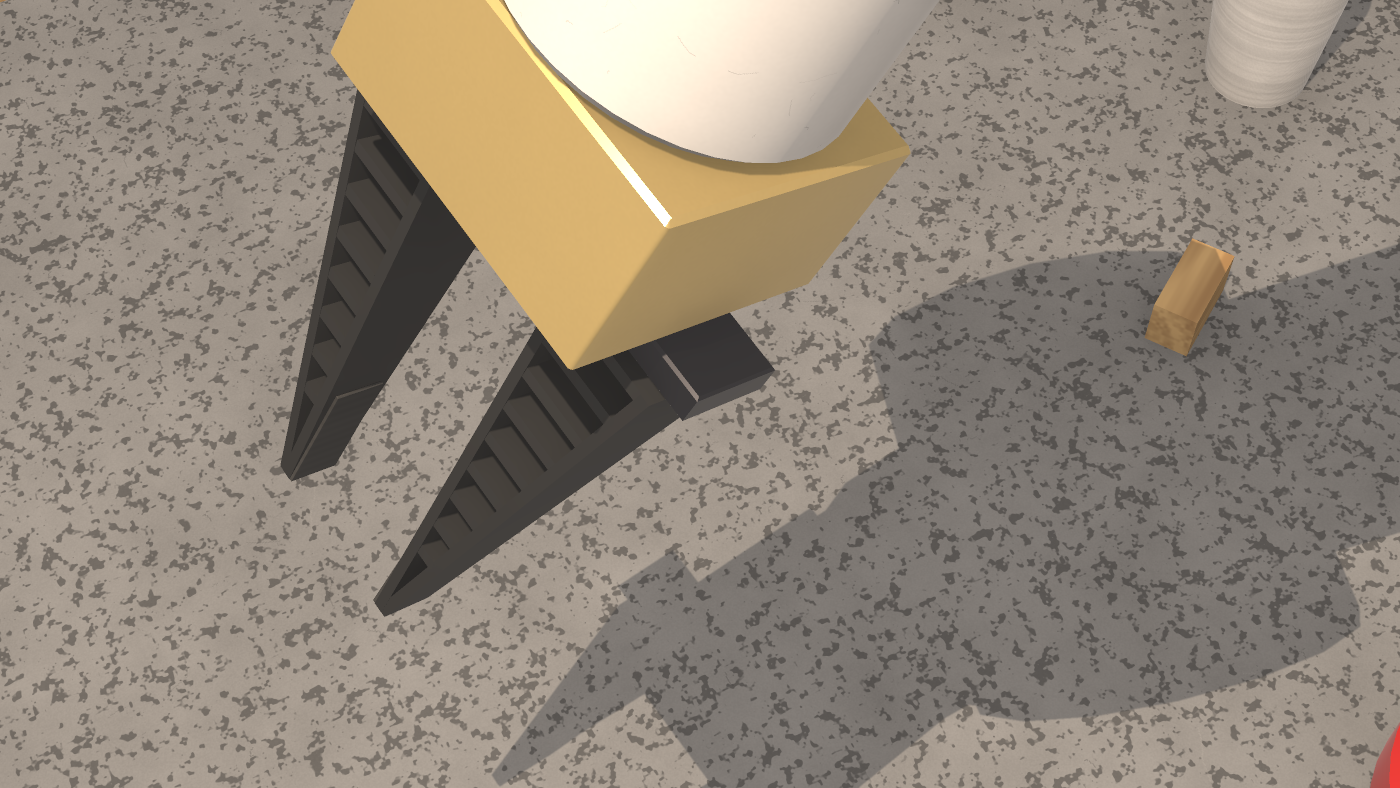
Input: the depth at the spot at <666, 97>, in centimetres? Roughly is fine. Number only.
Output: 27
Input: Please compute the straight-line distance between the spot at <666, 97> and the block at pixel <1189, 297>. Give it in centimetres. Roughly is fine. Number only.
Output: 59
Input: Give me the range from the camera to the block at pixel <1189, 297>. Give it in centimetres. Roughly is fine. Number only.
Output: 82
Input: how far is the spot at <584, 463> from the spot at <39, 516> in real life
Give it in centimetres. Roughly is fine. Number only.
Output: 53
